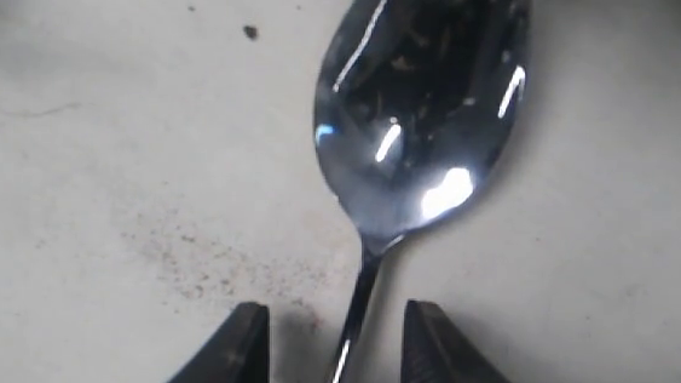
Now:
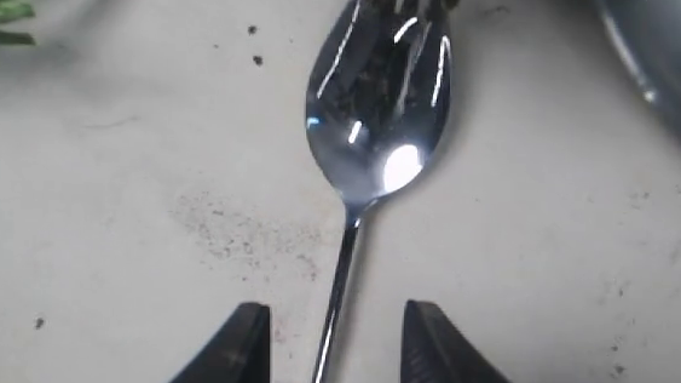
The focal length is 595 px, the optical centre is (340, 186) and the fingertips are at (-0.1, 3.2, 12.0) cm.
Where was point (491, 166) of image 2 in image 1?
[563, 194]
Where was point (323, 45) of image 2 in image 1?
[345, 15]
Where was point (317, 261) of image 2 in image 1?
[320, 308]
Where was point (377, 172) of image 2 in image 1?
[408, 197]
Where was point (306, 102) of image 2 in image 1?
[316, 96]
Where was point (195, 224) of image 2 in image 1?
[157, 253]
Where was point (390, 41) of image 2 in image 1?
[440, 14]
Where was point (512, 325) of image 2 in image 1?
out of view
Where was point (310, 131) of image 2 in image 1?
[320, 142]
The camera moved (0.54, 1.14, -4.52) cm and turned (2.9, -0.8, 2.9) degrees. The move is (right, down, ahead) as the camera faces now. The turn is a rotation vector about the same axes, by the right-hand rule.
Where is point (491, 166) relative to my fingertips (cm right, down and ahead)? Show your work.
Match in image 1: (563, 194)
Lens distortion: small
Without the rotation = (563, 194) rotated by (-2.9, 0.8, -2.9) degrees = (574, 213)
Disparity in x = 574 - 491 = 83 px
Pixels from centre = 574 - 340 = 234 px
Depth = (focal length * move right - pixels from centre * move ahead) / disparity = (595 * 0.54 - 234 * (-4.52)) / 83 = (321.3 - (-1057.68)) / 83 = 1378.98 / 83 = 16.6 cm
Right of the camera = (x - centre x) * depth / focal length = (491 - 340) * 16.6 / 595 = 4.2 cm
Down from the camera = (y - centre y) * depth / focal length = (166 - 186) * 16.6 / 595 = -0.6 cm
From the fingertips = (right, down, depth) - fingertips = (4.2, -0.6, 16.6) - (-0.1, 3.2, 12.0) = (4.3, -3.8, 4.6) cm
Would the fingertips close on that exact spot? no
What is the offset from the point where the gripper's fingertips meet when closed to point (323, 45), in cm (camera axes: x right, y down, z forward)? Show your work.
Match in image 1: (345, 15)
Lens distortion: small
Without the rotation = (345, 15) rotated by (-2.9, 0.8, -2.9) degrees = (345, 47)
Disparity in x = 345 - 323 = 22 px
Pixels from centre = 345 - 340 = 5 px
Depth = (focal length * move right - pixels from centre * move ahead) / disparity = (595 * 0.54 - 5 * (-4.52)) / 22 = (321.3 - (-22.6)) / 22 = 343.9 / 22 = 15.6 cm
Right of the camera = (x - centre x) * depth / focal length = (323 - 340) * 15.6 / 595 = -0.4 cm
Down from the camera = (y - centre y) * depth / focal length = (45 - 186) * 15.6 / 595 = -3.7 cm
From the fingertips = (right, down, depth) - fingertips = (-0.4, -3.7, 15.6) - (-0.1, 3.2, 12.0) = (-0.3, -6.9, 3.6) cm
Would the fingertips close on that exact spot? no
